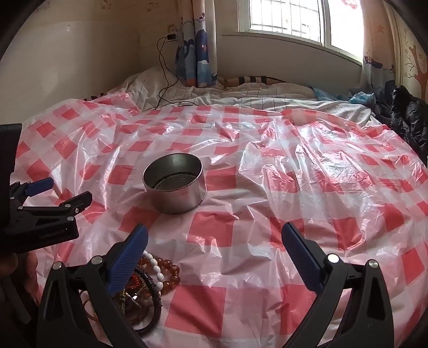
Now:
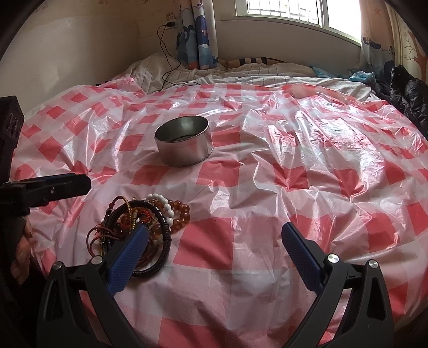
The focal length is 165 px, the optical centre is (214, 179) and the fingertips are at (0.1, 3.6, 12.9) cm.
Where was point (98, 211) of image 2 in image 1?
[86, 258]
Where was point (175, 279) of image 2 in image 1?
[167, 342]
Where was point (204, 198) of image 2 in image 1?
[194, 259]
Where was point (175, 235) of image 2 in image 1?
[166, 297]
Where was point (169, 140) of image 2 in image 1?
[160, 180]
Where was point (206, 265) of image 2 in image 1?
[197, 331]
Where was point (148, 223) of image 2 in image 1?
[137, 286]
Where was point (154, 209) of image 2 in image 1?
[143, 275]
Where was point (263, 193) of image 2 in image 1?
[257, 259]
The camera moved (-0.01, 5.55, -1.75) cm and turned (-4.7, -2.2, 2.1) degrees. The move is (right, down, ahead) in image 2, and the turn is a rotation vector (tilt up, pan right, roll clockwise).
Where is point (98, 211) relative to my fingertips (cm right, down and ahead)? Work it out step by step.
Same point in image 1: (86, 258)
Lens distortion: too large to triangulate
Estimated depth ≈ 18.1 cm
Right of the camera ≈ -15.9 cm
Down from the camera ≈ 4.3 cm
From the fingertips = (right, down, depth) - fingertips = (-15.9, 4.3, 18.1) - (0.1, 3.6, 12.9) = (-16.0, 0.7, 5.2) cm
If I closed now, would that point be between the fingertips? no
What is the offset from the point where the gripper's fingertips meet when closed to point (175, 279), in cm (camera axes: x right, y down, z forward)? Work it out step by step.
Same point in image 1: (167, 342)
Lens distortion: too large to triangulate
Estimated depth ≈ 12.2 cm
Right of the camera ≈ -3.4 cm
Down from the camera ≈ 8.7 cm
From the fingertips = (right, down, depth) - fingertips = (-3.4, 8.7, 12.2) - (0.1, 3.6, 12.9) = (-3.5, 5.1, -0.7) cm
If I closed now, would that point be between the fingertips? no
